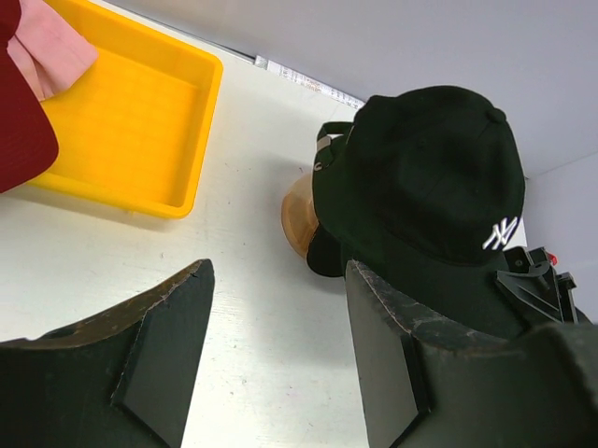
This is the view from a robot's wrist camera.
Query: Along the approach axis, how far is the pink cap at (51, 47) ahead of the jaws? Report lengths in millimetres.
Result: 342 mm
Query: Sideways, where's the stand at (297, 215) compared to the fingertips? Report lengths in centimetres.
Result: right: 1.2 cm
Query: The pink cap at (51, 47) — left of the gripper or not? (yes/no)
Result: yes
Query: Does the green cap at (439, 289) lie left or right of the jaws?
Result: right
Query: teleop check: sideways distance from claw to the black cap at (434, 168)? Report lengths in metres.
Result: right: 0.135 m
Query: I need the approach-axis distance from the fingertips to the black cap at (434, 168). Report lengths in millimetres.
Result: 174 mm
